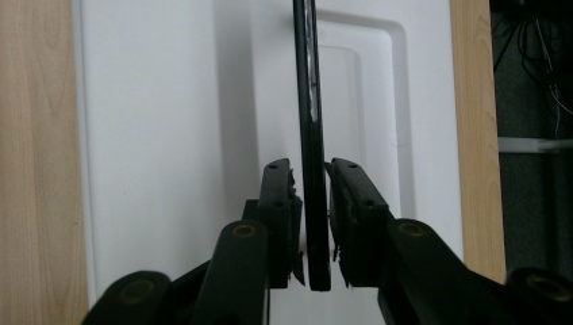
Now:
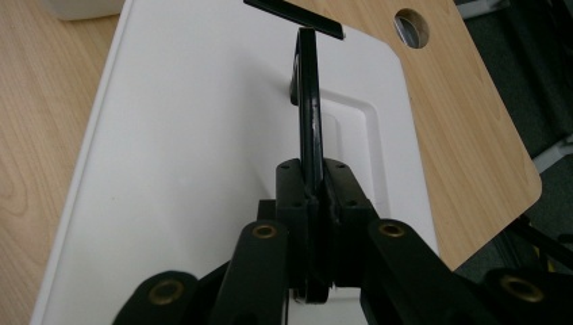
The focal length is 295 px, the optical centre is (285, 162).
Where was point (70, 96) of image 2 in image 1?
out of view
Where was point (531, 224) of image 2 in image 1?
out of view
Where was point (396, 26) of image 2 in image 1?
hidden
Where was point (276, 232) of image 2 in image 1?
on the gripper
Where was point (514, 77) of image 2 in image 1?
[534, 222]
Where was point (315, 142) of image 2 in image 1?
moved
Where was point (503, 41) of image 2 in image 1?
[538, 183]
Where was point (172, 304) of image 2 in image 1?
on the gripper
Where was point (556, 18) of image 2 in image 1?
out of view
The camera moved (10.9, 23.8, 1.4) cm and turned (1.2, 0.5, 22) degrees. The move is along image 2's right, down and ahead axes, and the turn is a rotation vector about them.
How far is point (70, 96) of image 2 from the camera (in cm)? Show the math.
In image 1: out of view, so can't triangulate
Estimated depth ~ 21.7 cm
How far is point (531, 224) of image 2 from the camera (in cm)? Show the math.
In image 1: out of view, so can't triangulate
Estimated depth ~ 124.7 cm
